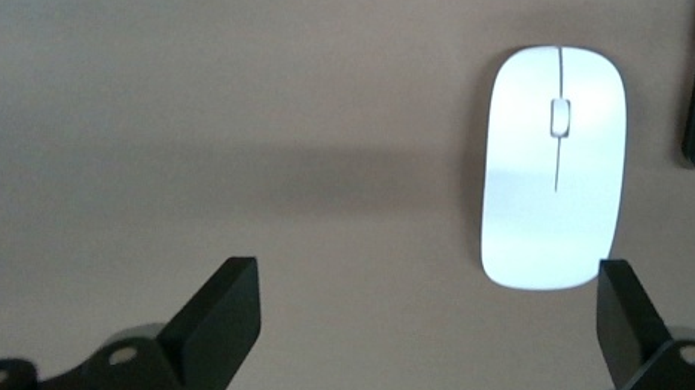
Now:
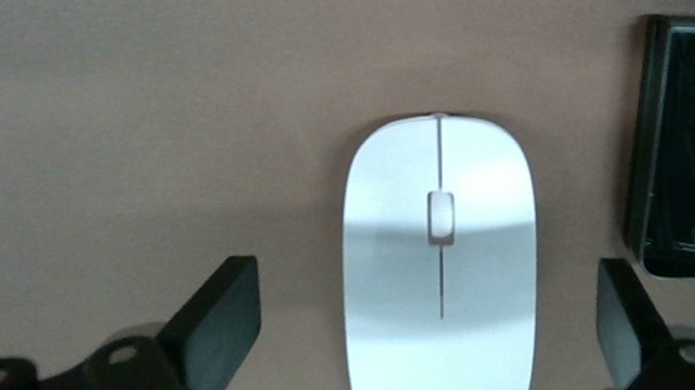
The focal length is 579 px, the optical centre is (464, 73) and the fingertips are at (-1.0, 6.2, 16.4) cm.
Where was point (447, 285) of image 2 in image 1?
[560, 168]
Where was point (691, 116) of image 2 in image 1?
out of view
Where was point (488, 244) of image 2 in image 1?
[592, 140]
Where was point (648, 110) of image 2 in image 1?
out of view
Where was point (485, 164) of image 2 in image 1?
[593, 81]
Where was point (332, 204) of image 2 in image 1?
[473, 110]
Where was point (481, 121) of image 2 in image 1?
[590, 51]
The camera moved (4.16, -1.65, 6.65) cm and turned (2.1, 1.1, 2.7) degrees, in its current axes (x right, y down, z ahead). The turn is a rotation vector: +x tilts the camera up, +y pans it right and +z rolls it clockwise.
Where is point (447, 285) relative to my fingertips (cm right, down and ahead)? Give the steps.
In image 1: (560, 168)
Lens distortion: small
Without the rotation = (560, 168) rotated by (-2.1, -1.1, -2.7) degrees = (554, 185)
Disparity in x = 554 - 447 = 107 px
Pixels from centre = 554 - 464 = 90 px
Depth = (focal length · move right - pixels from centre · move ahead) / disparity = (579 · 4.16 - 90 · 6.65) / 107 = (2408.64 - 598.5) / 107 = 1810.14 / 107 = 16.9 cm
Right of the camera = (x - centre x) · depth / focal length = (447 - 464) · 16.9 / 579 = -0.5 cm
Down from the camera = (y - centre y) · depth / focal length = (285 - 73) · 16.9 / 579 = 6.2 cm
Offset = (right, down, depth) - fingertips = (-0.5, 6.2, 16.9) - (-1.0, 6.2, 16.4) = (0.5, 0.0, 0.5) cm
Would closing now pinch that exact spot? yes
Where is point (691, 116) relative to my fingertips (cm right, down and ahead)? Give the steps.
In image 1: out of view, so can't triangulate
Depth ≈ 17.2 cm
Right of the camera = (x - centre x) · depth / focal length = (691 - 464) · 17.2 / 579 = 6.7 cm
Down from the camera = (y - centre y) · depth / focal length = (116 - 73) · 17.2 / 579 = 1.3 cm
Offset = (right, down, depth) - fingertips = (6.7, 1.3, 17.2) - (-1.0, 6.2, 16.4) = (7.7, -4.9, 0.8) cm
Would closing now pinch that exact spot? no
